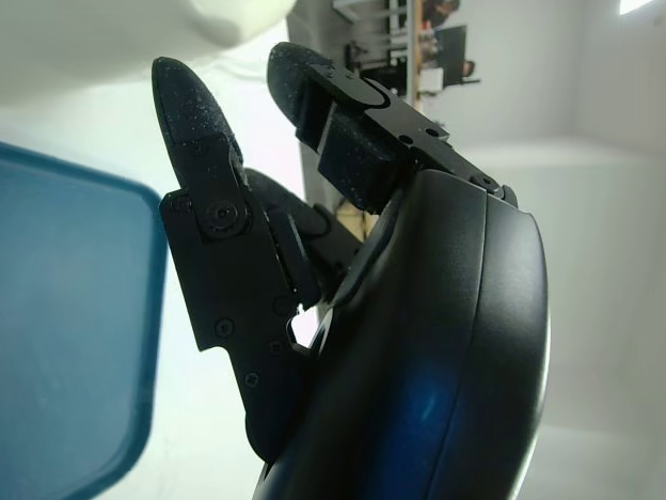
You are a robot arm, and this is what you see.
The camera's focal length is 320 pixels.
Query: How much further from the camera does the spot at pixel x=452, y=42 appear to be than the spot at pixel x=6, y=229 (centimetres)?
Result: 312.4
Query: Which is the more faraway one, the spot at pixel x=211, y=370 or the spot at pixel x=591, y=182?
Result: spot at pixel x=591, y=182
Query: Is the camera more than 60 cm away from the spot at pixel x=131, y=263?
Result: No.
